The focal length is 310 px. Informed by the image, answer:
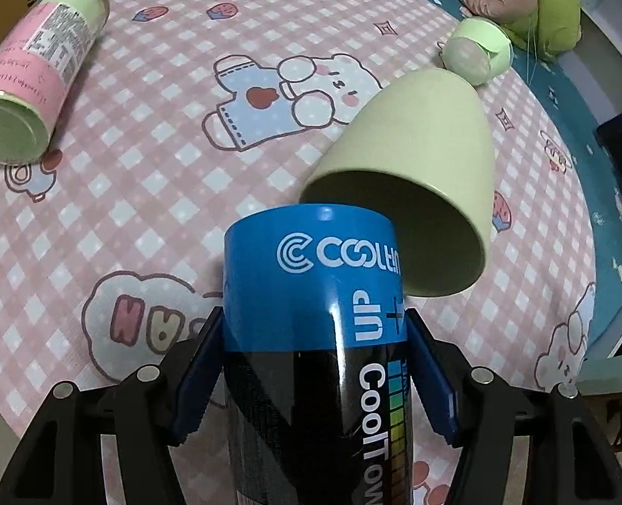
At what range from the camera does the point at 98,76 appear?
16.2cm

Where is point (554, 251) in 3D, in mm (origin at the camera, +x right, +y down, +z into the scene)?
(199, 3, 202)

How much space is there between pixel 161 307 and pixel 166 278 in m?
0.014

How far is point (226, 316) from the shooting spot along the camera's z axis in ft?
0.317

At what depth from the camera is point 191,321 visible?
5.31 inches

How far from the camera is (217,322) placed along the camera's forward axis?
0.333 feet

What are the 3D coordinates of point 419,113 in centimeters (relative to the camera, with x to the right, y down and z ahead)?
(4.2, -5.3, 10.8)

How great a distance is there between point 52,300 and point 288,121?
16.9 cm

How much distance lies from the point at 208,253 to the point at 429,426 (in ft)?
0.478

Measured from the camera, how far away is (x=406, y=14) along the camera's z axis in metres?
0.266

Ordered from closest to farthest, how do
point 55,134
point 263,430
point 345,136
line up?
point 263,430
point 345,136
point 55,134

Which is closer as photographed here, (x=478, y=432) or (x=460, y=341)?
(x=478, y=432)

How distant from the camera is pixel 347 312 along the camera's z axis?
0.083m

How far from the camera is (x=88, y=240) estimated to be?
13.3 centimetres

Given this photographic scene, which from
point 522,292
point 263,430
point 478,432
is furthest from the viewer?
point 522,292

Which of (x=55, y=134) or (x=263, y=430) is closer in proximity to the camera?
(x=263, y=430)

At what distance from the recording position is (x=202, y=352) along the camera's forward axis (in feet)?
0.279

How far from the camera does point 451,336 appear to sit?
0.528 ft

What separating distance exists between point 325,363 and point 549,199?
0.862ft

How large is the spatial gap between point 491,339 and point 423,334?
110mm

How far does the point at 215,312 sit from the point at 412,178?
0.079 meters

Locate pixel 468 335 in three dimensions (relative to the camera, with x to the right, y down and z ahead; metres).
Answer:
(0.091, 0.049, 0.163)
